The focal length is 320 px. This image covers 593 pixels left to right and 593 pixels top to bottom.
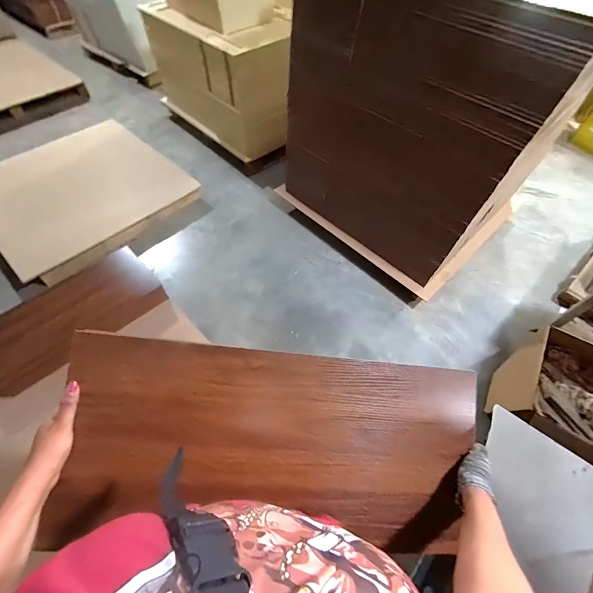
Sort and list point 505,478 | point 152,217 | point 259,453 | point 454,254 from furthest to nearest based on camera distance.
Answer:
point 152,217 > point 454,254 > point 505,478 > point 259,453

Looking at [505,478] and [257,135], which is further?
[257,135]

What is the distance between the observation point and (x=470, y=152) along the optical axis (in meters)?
1.295

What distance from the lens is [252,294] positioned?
1827 millimetres

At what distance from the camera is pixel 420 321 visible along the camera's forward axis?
1.798 m

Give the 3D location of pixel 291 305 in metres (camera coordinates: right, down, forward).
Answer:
(-0.033, 0.051, 1.822)

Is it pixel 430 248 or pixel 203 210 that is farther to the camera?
pixel 203 210

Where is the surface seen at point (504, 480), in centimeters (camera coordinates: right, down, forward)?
(76.9, 68.0, 120.1)

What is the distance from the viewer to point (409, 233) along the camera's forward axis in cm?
172.1

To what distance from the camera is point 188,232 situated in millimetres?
2095

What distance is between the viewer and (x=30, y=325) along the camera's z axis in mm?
1357

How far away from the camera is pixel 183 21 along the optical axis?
2180mm

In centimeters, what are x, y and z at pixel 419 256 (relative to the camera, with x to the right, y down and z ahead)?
(64.8, -20.9, 171.8)

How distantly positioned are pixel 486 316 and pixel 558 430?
676 mm

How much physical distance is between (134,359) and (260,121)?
2208 millimetres

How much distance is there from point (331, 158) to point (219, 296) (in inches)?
39.38

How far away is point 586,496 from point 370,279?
1256 mm

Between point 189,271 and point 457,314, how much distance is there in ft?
5.229

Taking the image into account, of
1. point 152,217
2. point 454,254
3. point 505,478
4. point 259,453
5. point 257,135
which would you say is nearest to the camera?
point 259,453

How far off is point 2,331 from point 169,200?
1.365 m

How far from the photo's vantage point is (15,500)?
0.379m

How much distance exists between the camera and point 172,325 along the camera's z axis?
5.067 ft

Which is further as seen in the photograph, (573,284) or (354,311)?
(573,284)
